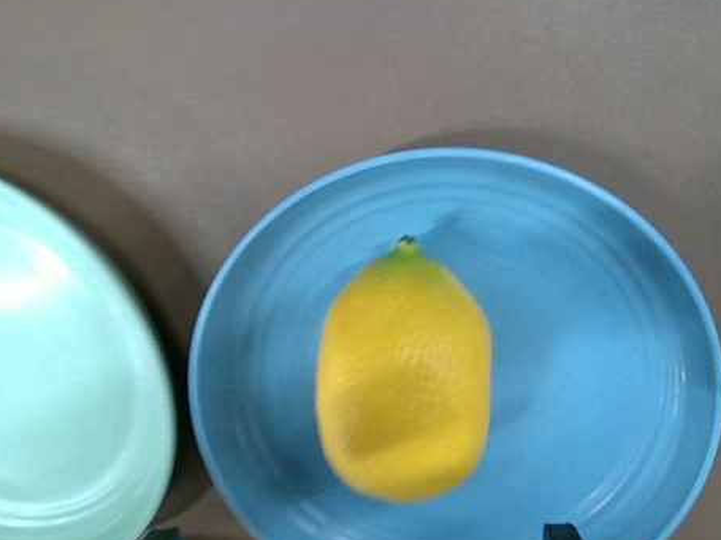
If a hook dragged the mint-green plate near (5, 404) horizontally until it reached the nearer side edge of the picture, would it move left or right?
Left

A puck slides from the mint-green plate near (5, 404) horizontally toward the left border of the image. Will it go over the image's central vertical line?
No

